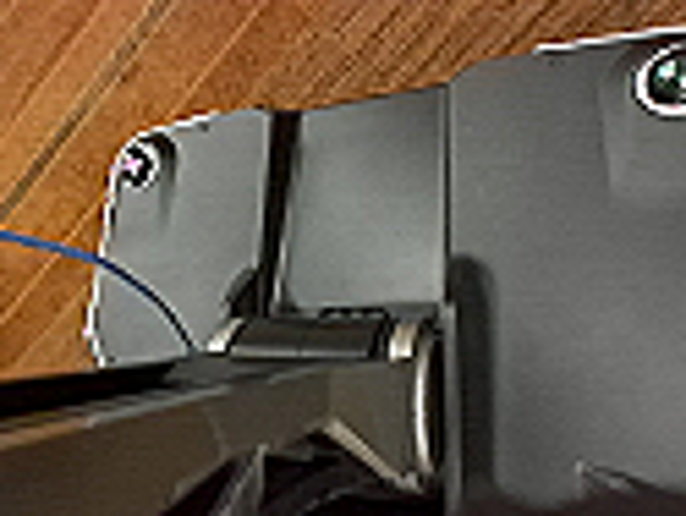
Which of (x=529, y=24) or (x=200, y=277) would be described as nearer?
(x=200, y=277)

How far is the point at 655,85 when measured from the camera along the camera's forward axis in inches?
14.49

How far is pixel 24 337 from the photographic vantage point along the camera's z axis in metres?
0.969

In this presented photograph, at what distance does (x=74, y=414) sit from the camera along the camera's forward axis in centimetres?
14.2

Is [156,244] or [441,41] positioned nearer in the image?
[156,244]

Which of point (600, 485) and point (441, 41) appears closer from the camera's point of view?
point (600, 485)

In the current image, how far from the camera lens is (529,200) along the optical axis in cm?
40.1

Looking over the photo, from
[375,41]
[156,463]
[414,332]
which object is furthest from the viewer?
[375,41]

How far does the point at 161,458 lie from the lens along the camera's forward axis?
0.510 feet

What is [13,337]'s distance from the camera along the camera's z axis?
0.970m

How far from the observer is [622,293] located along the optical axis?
14.62 inches

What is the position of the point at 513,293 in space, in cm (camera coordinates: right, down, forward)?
(13.3, 2.8, 38.9)

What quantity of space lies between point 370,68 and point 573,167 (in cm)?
46.1

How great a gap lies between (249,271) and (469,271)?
0.694 ft

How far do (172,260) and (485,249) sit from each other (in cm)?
32.5

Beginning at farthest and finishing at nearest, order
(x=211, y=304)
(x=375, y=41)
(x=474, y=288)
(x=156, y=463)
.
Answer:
(x=375, y=41), (x=211, y=304), (x=474, y=288), (x=156, y=463)

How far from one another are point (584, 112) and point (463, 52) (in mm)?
364

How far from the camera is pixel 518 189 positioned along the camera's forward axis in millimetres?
405

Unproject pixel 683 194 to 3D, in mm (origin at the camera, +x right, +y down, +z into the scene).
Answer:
(252, -47, 366)

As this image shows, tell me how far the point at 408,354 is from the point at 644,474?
0.189 meters

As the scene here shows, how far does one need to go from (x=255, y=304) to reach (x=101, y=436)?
0.345m

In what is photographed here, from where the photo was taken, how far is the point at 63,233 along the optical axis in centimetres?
102.5

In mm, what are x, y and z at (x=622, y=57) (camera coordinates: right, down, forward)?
(222, -159, 393)
